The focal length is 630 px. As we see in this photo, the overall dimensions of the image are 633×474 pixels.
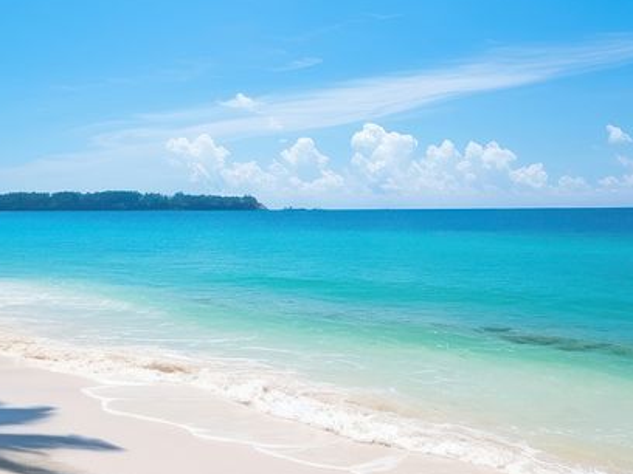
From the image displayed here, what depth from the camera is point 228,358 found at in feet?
34.3

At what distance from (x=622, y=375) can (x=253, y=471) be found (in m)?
8.34

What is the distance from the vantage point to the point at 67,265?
1163 inches

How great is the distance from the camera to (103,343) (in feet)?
36.6

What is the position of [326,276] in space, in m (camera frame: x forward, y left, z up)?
(27.31, 0.01, -1.44)

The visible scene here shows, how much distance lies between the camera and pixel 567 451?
732 centimetres

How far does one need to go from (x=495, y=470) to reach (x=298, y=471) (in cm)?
185

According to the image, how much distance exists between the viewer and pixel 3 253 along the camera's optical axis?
37569mm

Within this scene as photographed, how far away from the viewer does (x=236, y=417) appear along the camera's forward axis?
6943 mm

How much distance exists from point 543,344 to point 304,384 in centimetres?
694

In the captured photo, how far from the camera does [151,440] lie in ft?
18.6

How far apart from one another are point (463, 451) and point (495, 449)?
38cm

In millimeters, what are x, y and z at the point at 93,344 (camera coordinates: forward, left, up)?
(10867, 3957, -1879)

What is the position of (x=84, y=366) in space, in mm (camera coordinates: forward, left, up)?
(8743, 3310, -1813)

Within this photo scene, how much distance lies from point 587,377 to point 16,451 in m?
9.11

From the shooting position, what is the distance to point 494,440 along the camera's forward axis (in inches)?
288

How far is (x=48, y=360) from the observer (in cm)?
901
